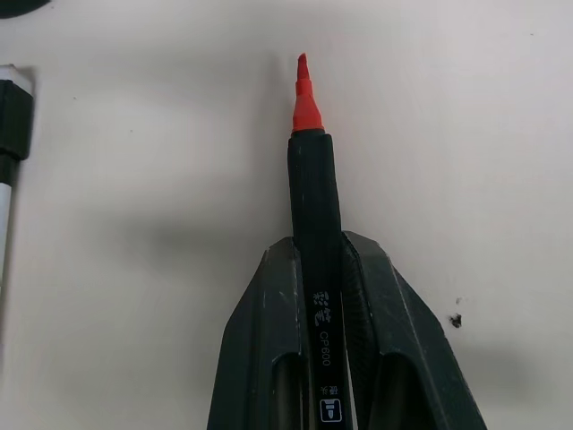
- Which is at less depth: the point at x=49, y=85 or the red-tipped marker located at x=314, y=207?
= red-tipped marker located at x=314, y=207
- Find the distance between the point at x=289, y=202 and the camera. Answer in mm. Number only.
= 104
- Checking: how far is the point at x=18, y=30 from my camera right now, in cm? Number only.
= 12.7
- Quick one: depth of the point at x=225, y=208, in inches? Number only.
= 4.1
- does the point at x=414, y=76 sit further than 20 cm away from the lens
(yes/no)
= no
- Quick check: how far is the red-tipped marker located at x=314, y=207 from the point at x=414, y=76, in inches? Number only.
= 2.2
